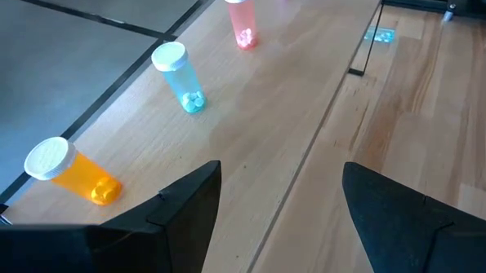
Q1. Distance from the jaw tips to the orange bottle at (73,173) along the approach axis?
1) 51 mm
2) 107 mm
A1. 1)

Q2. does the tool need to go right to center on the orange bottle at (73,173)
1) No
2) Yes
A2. 1)

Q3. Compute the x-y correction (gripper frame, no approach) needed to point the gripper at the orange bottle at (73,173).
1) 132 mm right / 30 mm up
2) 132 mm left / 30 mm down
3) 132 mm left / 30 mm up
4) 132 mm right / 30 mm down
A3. 2)

